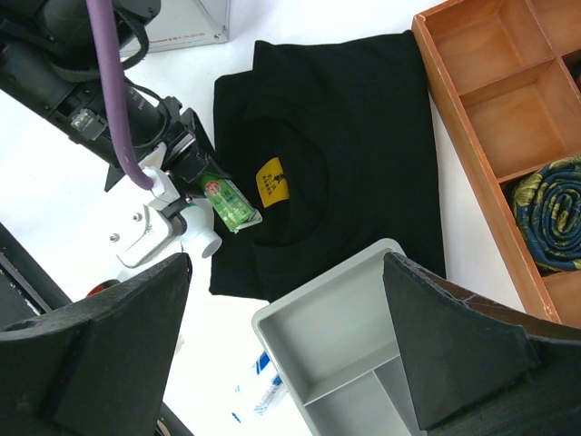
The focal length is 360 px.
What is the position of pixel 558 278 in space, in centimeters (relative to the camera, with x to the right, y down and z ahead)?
(23.6, 5.2, 30.8)

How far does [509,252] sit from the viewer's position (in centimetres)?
30.3

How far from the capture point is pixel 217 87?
409 mm

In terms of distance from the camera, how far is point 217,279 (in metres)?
0.379

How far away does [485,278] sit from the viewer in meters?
0.327

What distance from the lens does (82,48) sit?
19.8 cm

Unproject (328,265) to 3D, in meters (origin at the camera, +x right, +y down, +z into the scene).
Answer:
(0.035, 0.043, 0.327)

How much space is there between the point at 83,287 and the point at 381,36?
17.61 inches

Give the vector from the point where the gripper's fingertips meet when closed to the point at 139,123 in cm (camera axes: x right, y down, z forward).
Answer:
(-10.6, -8.4, 10.1)

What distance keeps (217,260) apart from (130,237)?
18.1 centimetres

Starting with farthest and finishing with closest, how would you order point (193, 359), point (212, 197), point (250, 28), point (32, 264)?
point (32, 264) > point (250, 28) > point (193, 359) > point (212, 197)

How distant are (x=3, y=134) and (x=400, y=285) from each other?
60.1 cm

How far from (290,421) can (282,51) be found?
38.1 centimetres

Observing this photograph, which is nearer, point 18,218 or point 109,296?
point 109,296

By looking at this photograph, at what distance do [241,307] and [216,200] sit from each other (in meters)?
0.118

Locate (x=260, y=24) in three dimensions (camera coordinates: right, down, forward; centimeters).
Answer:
(-3.5, -23.2, 41.8)

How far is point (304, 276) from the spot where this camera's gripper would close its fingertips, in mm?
187

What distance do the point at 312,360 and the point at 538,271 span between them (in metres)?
0.205

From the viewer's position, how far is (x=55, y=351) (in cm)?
6.3

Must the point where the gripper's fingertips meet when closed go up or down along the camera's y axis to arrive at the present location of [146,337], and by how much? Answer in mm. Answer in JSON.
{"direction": "down", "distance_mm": 18}

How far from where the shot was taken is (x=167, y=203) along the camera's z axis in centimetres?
20.3

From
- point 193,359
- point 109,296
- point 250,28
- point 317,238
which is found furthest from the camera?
point 250,28

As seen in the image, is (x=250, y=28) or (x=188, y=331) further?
(x=250, y=28)

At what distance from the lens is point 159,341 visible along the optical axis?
0.114 metres

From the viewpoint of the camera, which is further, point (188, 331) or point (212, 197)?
point (188, 331)

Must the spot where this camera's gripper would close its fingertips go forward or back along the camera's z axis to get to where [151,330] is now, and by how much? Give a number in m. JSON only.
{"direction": "back", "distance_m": 0.043}

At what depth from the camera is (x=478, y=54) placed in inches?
13.77
